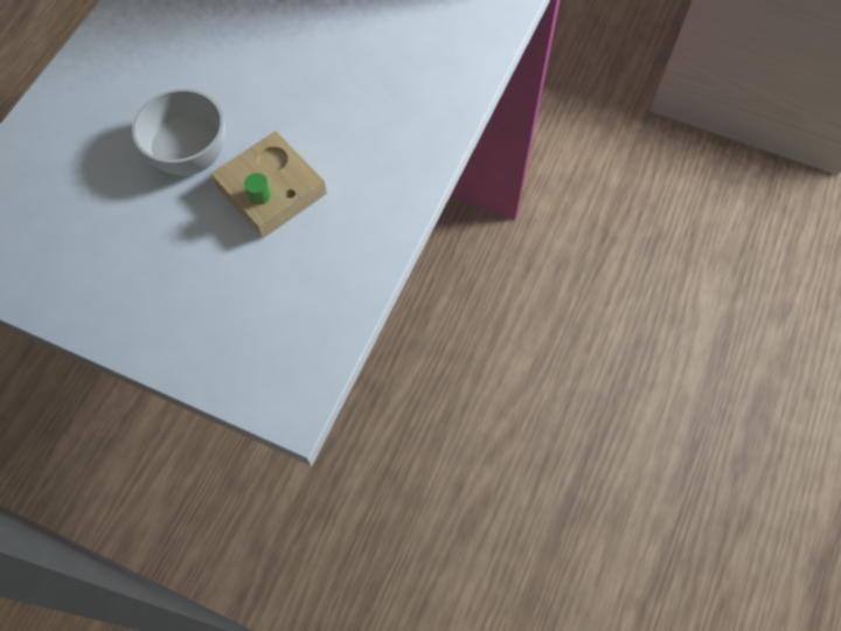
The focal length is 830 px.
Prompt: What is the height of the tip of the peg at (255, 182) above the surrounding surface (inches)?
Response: 1.1

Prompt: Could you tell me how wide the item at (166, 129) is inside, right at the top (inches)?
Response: 4.4

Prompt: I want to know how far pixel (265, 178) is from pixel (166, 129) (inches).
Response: 8.0

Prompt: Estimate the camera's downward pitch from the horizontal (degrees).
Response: 65

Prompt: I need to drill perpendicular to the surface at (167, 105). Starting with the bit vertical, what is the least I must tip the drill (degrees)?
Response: 79

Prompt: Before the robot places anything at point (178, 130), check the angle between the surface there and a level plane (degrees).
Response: 0

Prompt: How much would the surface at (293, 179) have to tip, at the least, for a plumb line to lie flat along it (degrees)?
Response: 90

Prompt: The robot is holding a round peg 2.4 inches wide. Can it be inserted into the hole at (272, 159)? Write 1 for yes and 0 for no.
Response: 0

